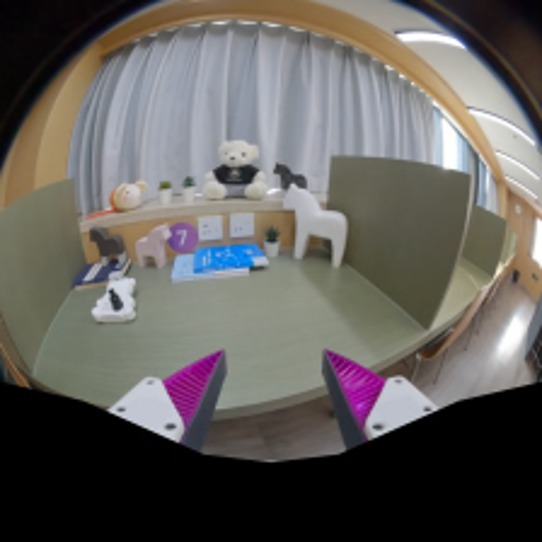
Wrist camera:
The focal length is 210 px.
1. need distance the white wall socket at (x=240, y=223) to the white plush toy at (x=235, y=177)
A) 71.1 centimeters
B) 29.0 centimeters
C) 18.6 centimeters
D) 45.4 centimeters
C) 18.6 centimeters
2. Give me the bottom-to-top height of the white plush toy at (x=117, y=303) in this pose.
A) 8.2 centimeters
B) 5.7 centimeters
A) 8.2 centimeters
